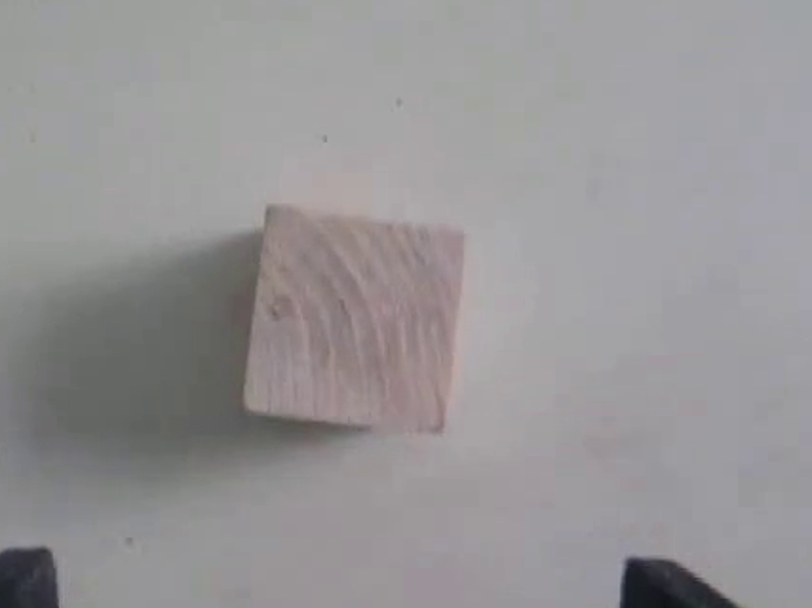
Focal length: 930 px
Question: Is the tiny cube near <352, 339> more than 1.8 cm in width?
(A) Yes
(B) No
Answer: A

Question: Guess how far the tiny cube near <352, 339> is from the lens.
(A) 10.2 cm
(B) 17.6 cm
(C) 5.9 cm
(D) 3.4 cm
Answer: B

